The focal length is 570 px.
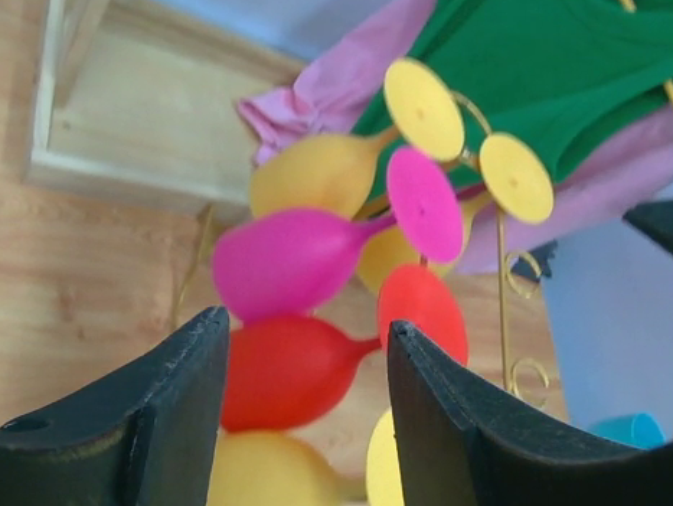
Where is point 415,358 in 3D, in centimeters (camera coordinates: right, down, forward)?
(1.6, 2.1, 11.3)

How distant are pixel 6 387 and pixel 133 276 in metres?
0.158

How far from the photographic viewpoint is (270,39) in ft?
2.766

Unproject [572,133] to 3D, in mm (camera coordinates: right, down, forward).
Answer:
(211, -107, 512)

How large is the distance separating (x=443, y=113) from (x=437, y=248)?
111 millimetres

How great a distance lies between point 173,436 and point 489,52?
0.608 meters

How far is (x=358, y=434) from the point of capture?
67.4 cm

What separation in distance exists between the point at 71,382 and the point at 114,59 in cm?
37.4

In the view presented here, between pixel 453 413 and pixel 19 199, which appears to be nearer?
pixel 453 413

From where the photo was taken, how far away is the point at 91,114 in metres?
0.604

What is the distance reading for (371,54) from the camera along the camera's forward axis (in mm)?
789

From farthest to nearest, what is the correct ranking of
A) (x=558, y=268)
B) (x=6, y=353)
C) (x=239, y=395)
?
(x=558, y=268), (x=6, y=353), (x=239, y=395)

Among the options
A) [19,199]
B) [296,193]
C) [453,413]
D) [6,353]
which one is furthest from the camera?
[19,199]

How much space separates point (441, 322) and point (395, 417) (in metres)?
0.193

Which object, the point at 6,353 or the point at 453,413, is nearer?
the point at 453,413

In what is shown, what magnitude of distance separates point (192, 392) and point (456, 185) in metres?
0.381

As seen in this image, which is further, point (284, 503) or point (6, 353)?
point (6, 353)

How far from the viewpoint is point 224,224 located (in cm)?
65.8

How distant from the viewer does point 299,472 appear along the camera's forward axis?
333 mm

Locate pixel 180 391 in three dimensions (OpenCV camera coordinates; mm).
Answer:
(-27, 24, 96)

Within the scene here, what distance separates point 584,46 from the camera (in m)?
0.532

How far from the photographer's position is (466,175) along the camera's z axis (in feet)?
1.451

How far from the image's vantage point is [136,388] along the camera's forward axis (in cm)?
9.0
